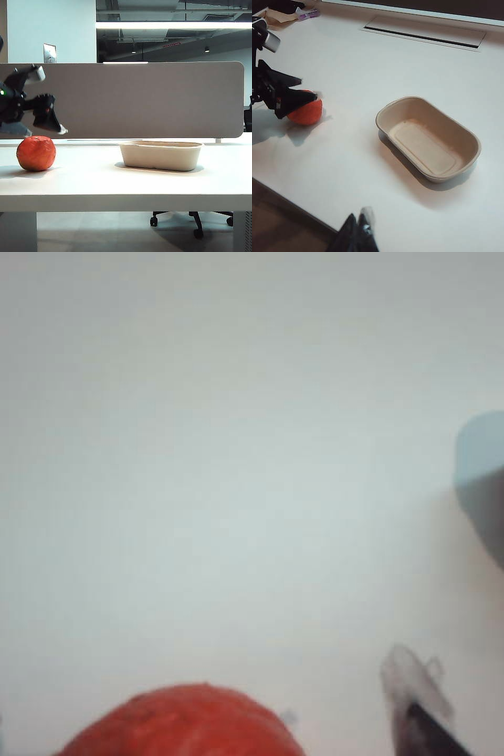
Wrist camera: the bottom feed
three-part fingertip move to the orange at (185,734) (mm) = left by 2 / down by 16 / forward by 7
